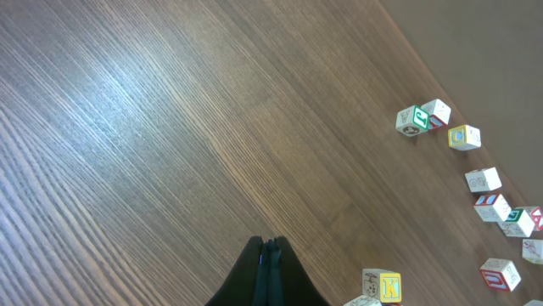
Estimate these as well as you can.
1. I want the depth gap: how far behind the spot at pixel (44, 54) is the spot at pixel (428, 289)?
around 10.0 cm
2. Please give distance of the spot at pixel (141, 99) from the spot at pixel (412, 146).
around 36.6 cm
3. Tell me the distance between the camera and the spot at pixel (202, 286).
around 25.9 cm
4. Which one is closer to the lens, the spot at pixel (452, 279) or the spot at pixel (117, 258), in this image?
the spot at pixel (117, 258)
